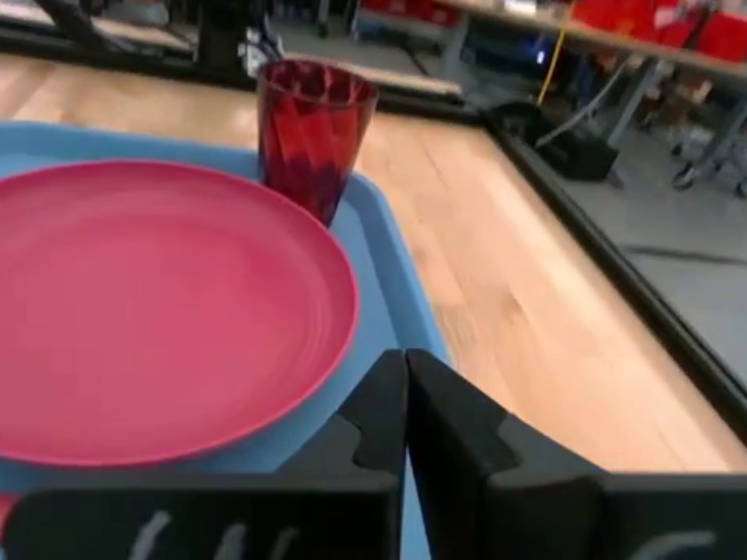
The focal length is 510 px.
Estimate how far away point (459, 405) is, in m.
0.076
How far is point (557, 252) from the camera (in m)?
0.467
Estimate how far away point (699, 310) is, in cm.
209.8
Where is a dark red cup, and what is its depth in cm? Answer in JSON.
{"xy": [304, 148], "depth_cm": 34.3}
